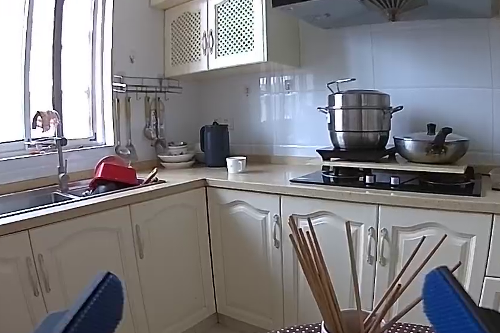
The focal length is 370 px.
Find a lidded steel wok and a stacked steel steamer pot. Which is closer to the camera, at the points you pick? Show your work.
Lidded steel wok: at (433, 147), depth ~ 121.0 cm
Stacked steel steamer pot: at (358, 119), depth ~ 136.0 cm
Depths: 121.0 < 136.0
Answer: lidded steel wok
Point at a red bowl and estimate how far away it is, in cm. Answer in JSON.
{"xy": [114, 171], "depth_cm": 146.6}
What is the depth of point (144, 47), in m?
1.897
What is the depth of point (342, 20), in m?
1.546
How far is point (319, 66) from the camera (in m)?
1.761
